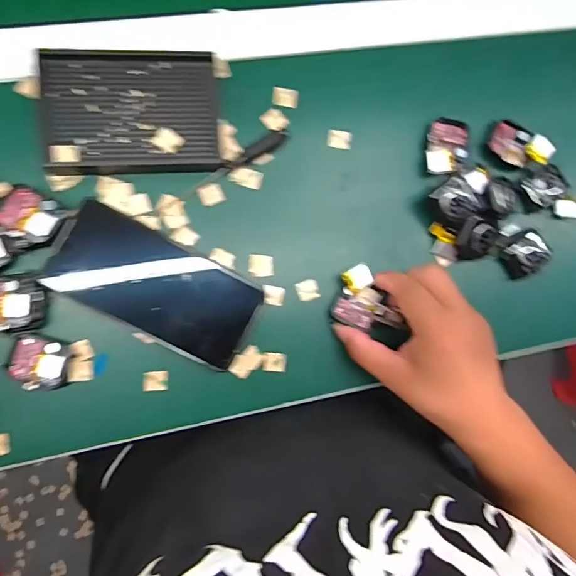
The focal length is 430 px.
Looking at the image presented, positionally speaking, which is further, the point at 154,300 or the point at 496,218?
the point at 496,218

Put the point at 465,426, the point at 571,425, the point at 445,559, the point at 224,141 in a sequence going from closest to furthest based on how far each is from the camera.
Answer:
1. the point at 445,559
2. the point at 465,426
3. the point at 224,141
4. the point at 571,425

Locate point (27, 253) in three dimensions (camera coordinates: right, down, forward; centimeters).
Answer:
(-20.0, -2.7, 33.4)

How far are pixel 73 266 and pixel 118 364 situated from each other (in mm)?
86

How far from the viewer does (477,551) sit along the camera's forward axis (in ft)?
0.815

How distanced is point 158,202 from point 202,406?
173 millimetres

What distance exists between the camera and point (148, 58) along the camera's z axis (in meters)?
0.342

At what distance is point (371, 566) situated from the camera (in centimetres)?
24.3

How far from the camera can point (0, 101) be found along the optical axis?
13.85 inches

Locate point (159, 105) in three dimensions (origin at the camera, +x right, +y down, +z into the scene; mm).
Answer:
(-103, -146, 347)

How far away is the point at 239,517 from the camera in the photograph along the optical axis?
28.4 centimetres

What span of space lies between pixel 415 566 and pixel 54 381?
281 mm

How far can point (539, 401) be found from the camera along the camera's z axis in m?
1.263

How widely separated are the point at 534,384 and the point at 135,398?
48.70 inches

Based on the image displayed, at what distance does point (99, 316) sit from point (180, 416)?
0.344 ft

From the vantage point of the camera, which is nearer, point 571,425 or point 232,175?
point 232,175

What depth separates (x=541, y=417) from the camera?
129.1 cm

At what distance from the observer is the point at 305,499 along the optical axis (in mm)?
292

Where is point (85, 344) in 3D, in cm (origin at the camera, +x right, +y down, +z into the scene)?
(-16.1, 4.5, 34.5)

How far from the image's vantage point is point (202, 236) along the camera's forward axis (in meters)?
0.363

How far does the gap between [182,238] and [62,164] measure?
0.106 m

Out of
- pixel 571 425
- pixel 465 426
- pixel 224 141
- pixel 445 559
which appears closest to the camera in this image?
pixel 445 559
